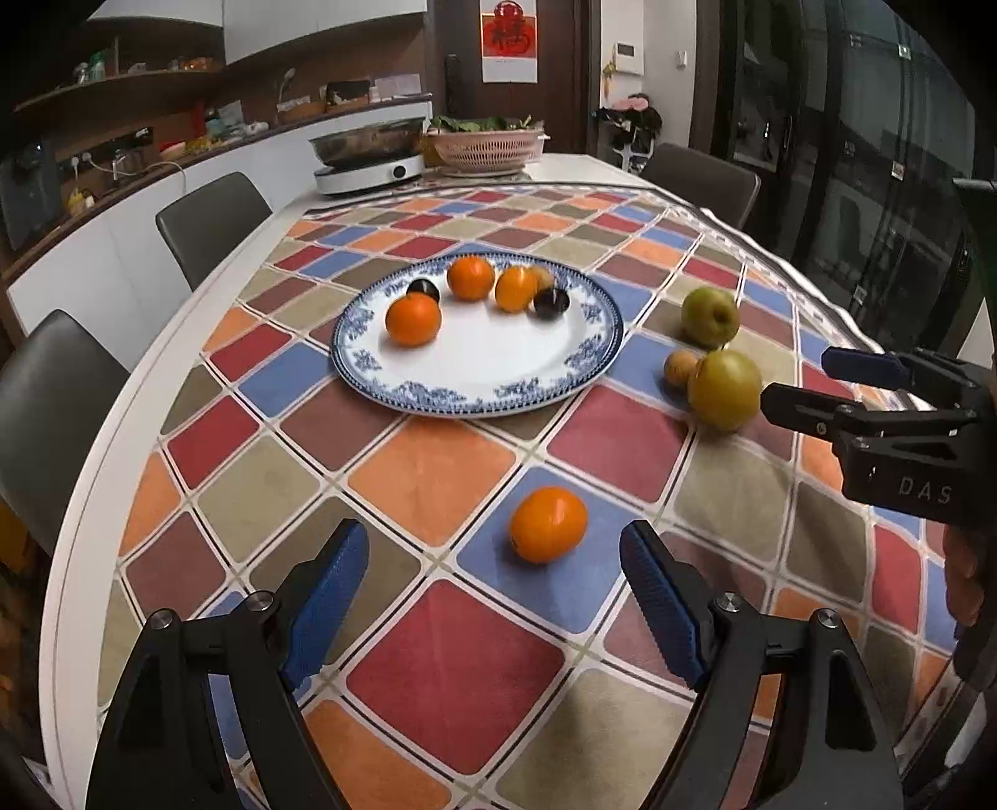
If a card slides sideways across the lens and the yellow fruit near <725, 384> is still visible after the smaller orange near <472, 274> is hidden, which side did the card come from, right or left? left
If this photo were placed immediately to the left of another photo, would the yellow fruit near <725, 384> be closer to the join than to this photo's outer edge? yes
Is the sign of range_to(the yellow fruit near <725, 384>) minus range_to(the smaller orange near <472, 274>) negative or positive? negative
